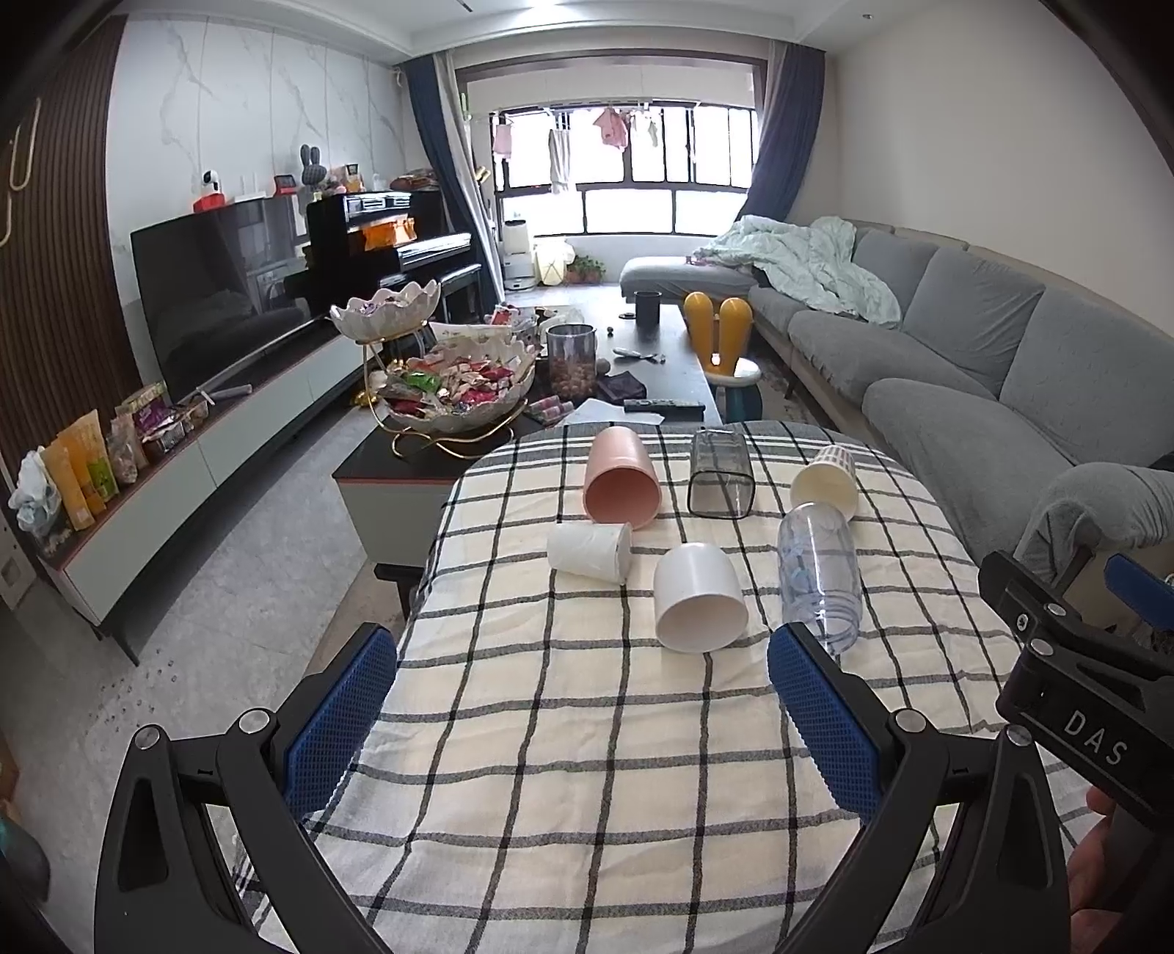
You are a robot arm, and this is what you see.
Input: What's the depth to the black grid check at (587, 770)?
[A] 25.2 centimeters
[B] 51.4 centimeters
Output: [A]
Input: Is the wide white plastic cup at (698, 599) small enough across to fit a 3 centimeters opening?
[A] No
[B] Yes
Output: [A]
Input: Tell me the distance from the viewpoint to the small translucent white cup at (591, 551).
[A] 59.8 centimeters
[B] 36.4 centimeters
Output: [B]
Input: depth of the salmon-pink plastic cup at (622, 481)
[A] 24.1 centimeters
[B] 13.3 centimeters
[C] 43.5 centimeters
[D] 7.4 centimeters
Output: [C]
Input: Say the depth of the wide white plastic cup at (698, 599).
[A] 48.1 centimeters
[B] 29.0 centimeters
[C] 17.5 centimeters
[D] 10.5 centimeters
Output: [B]
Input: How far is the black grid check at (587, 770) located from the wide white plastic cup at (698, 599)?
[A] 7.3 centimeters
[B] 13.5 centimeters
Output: [B]
